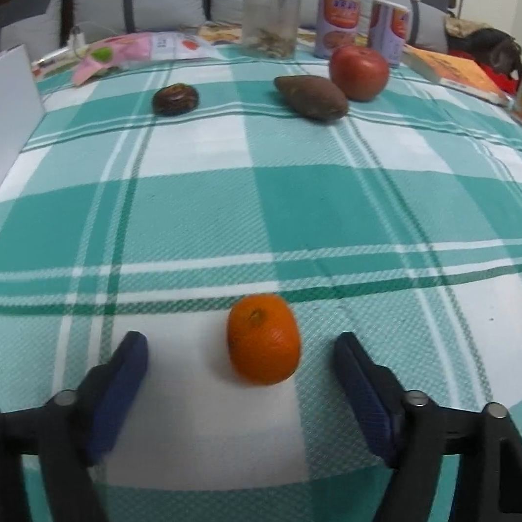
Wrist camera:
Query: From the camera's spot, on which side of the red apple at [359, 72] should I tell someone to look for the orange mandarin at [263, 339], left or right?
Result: left
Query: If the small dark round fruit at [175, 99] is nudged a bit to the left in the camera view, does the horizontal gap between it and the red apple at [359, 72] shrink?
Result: no
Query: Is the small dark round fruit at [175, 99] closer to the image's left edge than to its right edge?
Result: yes
